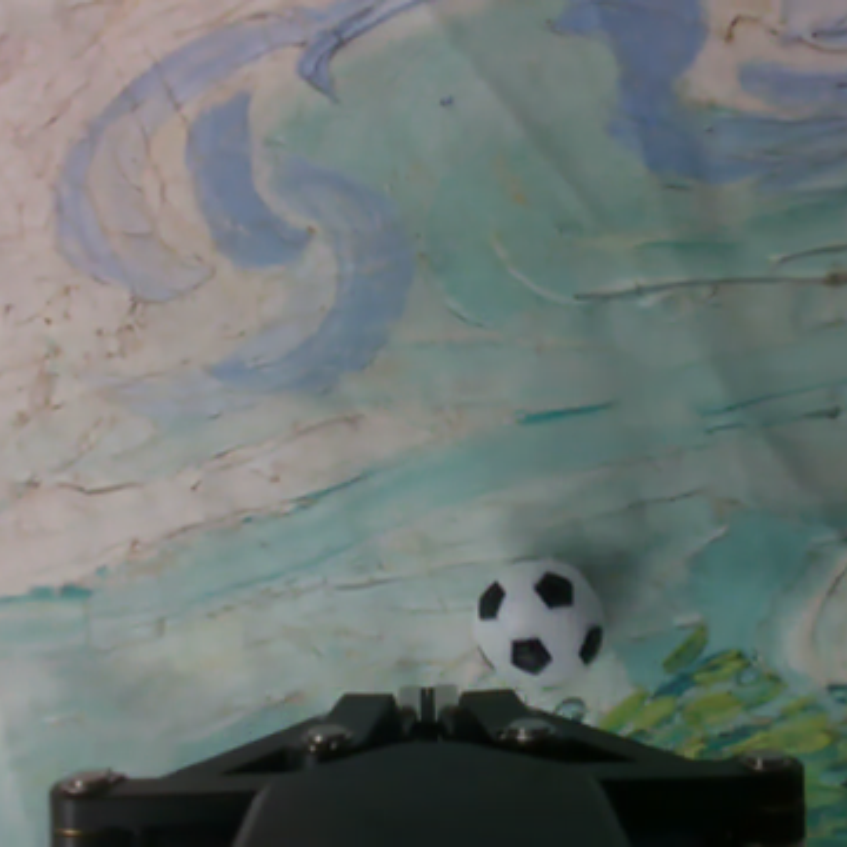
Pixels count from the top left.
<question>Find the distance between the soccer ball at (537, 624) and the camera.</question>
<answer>26.7 cm.</answer>
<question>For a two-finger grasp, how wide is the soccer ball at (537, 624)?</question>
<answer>3.2 cm.</answer>
